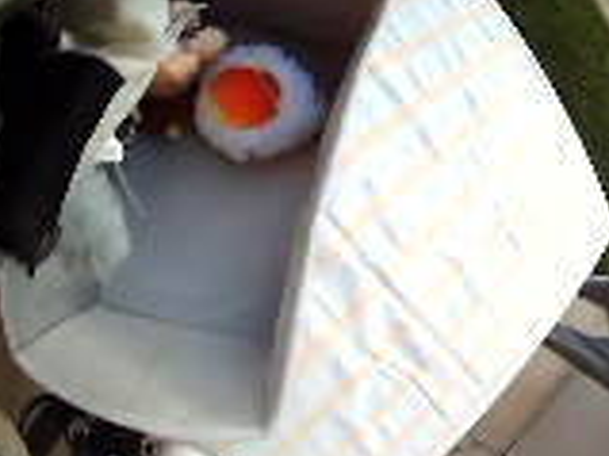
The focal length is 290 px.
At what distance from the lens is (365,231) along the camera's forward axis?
319 mm

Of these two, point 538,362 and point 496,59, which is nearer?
point 496,59

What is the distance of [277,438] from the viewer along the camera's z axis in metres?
0.330

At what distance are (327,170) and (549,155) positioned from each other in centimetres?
38.6

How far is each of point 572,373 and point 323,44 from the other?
2055 millimetres

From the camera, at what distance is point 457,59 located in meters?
0.307

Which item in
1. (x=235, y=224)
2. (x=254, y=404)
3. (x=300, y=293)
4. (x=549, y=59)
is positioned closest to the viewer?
(x=300, y=293)

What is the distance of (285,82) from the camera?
0.795ft

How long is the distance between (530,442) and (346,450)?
1.646 meters

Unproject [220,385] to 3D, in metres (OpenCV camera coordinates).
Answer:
(-0.073, 0.117, 0.215)

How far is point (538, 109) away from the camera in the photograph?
31.2cm

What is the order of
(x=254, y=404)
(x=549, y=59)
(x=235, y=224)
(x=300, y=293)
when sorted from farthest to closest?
(x=549, y=59), (x=235, y=224), (x=254, y=404), (x=300, y=293)

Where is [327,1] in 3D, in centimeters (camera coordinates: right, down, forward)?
(0.2, -19.8, 22.3)

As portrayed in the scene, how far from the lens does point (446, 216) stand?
0.320 metres

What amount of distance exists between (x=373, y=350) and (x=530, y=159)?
0.348 metres

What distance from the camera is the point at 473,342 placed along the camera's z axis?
0.330 m

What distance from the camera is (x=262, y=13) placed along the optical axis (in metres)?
0.265

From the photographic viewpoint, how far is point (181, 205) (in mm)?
304

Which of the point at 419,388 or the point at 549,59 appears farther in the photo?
the point at 549,59

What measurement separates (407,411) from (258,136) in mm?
377

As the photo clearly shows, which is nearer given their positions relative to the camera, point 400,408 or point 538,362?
point 400,408

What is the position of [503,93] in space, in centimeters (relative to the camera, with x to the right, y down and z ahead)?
(25.5, -19.7, 31.0)

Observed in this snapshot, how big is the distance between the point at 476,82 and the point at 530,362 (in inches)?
59.50
